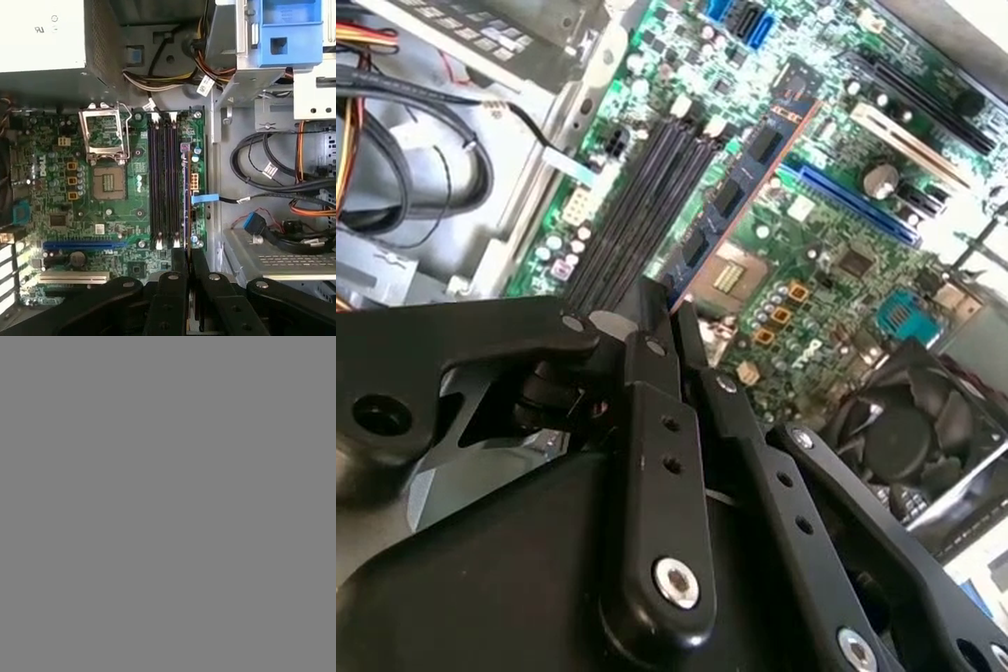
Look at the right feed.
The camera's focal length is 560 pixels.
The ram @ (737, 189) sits 0.15 m from the camera.
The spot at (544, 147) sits 0.31 m from the camera.
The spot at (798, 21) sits 0.28 m from the camera.
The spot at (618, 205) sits 0.31 m from the camera.
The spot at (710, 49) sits 0.28 m from the camera.
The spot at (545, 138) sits 0.31 m from the camera.
